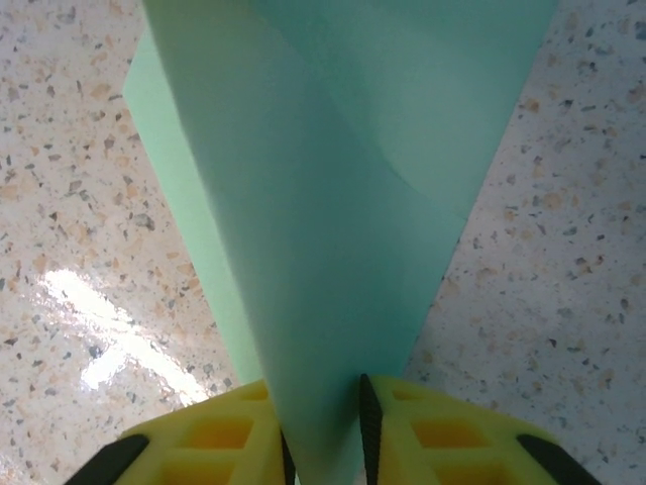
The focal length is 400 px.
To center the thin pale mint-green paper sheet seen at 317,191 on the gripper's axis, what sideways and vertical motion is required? 0.003 m left / 0.041 m up.
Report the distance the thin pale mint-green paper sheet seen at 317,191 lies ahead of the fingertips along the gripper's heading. ~0.027 m.
